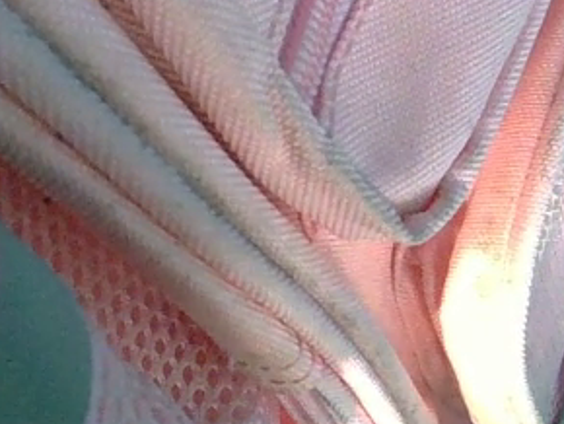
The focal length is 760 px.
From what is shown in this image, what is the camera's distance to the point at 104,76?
0.073 meters

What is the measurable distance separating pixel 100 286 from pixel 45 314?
0.032 meters

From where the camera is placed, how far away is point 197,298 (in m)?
0.089

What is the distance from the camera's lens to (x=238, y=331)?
0.095m

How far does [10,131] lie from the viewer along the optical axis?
7.0cm

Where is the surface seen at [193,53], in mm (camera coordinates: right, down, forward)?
(-10, -17, 82)

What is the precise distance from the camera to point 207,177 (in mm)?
85

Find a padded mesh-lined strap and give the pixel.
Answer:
[123,403]

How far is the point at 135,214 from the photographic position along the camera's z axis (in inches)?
3.23

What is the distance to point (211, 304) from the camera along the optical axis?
0.298 ft

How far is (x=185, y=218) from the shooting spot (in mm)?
84

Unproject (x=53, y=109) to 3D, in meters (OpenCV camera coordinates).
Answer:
(-0.022, -0.010, 0.071)
